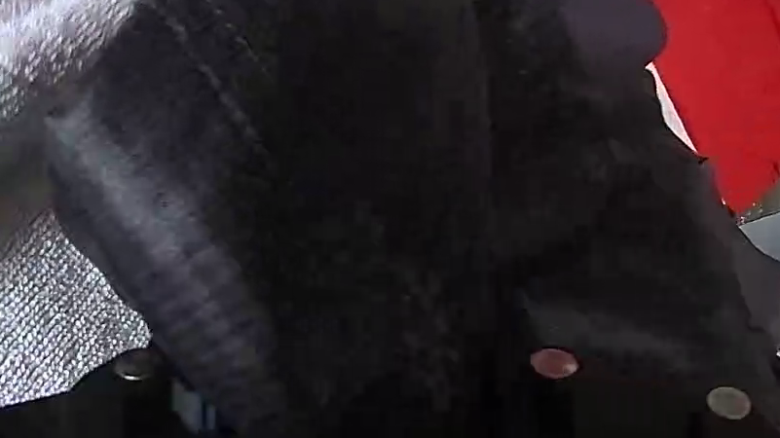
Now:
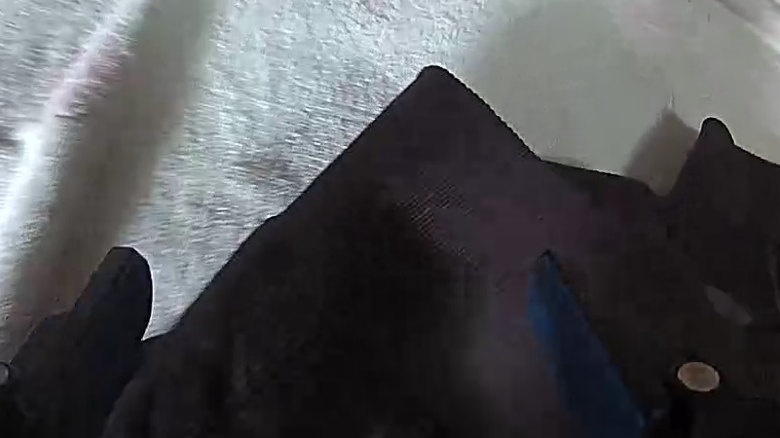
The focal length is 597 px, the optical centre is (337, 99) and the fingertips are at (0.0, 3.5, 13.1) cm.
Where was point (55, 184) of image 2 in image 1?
out of view
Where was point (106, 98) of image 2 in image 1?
[64, 75]
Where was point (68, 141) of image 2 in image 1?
out of view
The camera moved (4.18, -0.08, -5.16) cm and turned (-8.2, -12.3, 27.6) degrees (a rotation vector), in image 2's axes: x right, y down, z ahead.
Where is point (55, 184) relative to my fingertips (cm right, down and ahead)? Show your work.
Same point in image 1: out of view, so can't triangulate
Estimated depth ~ 16.8 cm
Right of the camera ~ -8.7 cm
Down from the camera ~ 2.6 cm
From the fingertips = (right, down, depth) - fingertips = (-8.7, 2.6, 16.8) - (0.0, 3.5, 13.1) = (-8.7, -0.9, 3.7) cm
Between the fingers? no
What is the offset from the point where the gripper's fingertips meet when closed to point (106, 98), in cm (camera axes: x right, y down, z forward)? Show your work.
Same point in image 1: (64, 75)
Lens distortion: large, but it mostly cancels out here
Without the rotation = (64, 75) rotated by (8.2, 12.3, -27.6) degrees = (201, 88)
Disparity in x = 201 - 106 = 95 px
Pixels from centre = 201 - 337 = -136 px
Depth = (focal length * move right - pixels from centre * move ahead) / disparity = (597 * 4.18 - (-136) * (-5.16)) / 95 = (2495.46 - 701.76) / 95 = 1793.7 / 95 = 18.9 cm
Right of the camera ~ -7.7 cm
Down from the camera ~ 0.0 cm
From the fingertips = (right, down, depth) - fingertips = (-7.7, 0.0, 18.9) - (0.0, 3.5, 13.1) = (-7.7, -3.5, 5.8) cm
Between the fingers? no
